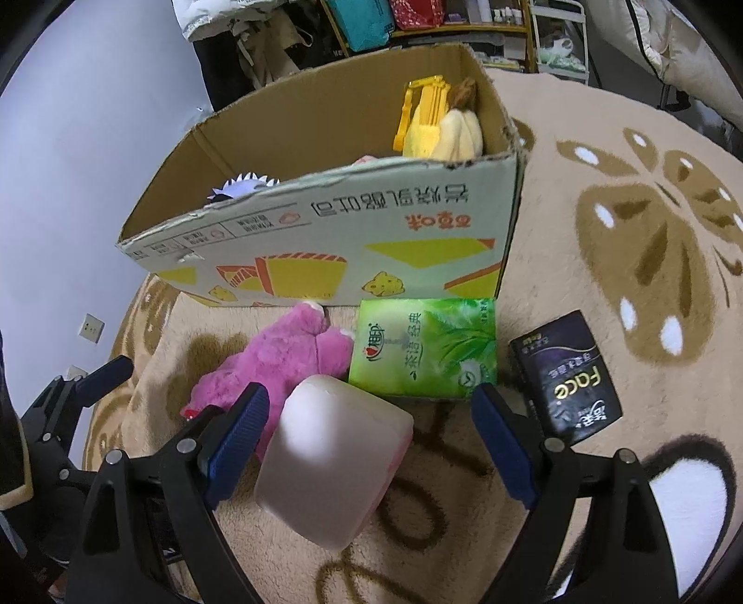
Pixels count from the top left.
Input: whats closer to the camera the black packet or the pink plush
Reply in plain English.
Output: Pretty sure it's the black packet.
Input: Camera-to-pink roll-shaped cushion range? Reply in plain English.
Output: Roughly 10.0 cm.
Input: Longest visible extent of the green tissue pack? Reply in plain English.
Output: Best guess, 7.2 cm.
